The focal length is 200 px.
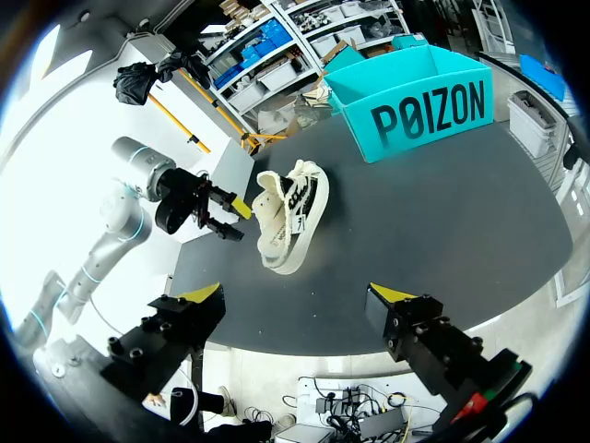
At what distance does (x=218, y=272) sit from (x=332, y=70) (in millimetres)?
1850

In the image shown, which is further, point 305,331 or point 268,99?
point 268,99

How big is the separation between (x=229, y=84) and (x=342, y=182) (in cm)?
219.1

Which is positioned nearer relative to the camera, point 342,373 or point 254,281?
point 254,281

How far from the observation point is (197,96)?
68.47 inches

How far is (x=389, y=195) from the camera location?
342mm

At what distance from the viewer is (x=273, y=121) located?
7.697 feet

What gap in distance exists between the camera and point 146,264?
1.149 meters

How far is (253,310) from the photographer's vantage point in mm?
371

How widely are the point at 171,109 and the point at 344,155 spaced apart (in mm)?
2162

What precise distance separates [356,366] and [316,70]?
101.17 inches

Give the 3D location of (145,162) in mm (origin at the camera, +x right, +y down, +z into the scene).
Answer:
(-286, -108, 274)

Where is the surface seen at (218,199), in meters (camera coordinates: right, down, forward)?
(-0.138, -0.036, 0.327)

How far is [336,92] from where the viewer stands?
50.6 cm

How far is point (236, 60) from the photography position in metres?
2.073

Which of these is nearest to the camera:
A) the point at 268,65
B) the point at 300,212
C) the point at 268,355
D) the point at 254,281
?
the point at 300,212

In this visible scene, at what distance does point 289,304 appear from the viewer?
0.339 metres

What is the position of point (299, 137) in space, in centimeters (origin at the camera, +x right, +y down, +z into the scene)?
(1.0, -28.7, 64.0)

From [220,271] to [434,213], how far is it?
20.51 inches

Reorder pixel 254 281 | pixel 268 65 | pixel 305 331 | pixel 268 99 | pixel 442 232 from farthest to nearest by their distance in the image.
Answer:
1. pixel 268 99
2. pixel 268 65
3. pixel 254 281
4. pixel 305 331
5. pixel 442 232

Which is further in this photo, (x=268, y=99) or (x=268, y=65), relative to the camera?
(x=268, y=99)

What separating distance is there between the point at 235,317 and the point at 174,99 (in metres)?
2.315

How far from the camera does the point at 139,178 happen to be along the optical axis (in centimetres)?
27.1
